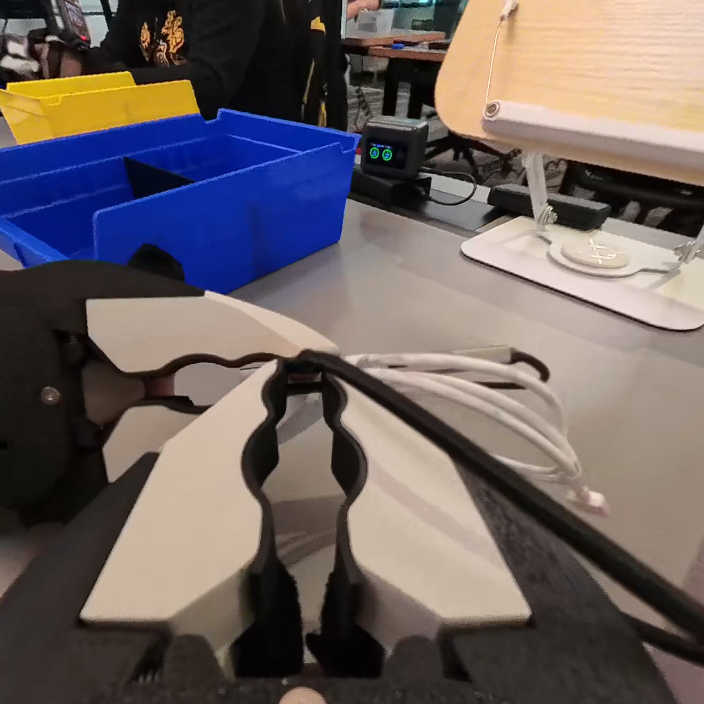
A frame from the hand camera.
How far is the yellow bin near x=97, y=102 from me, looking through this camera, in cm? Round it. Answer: 76 centimetres
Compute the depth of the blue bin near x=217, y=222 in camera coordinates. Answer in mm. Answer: 361 millimetres
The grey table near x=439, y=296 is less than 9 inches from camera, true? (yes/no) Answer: No
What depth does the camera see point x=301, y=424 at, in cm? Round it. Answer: 17 centimetres
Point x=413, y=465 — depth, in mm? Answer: 91 millimetres
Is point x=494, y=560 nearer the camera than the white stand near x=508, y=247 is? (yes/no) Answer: Yes
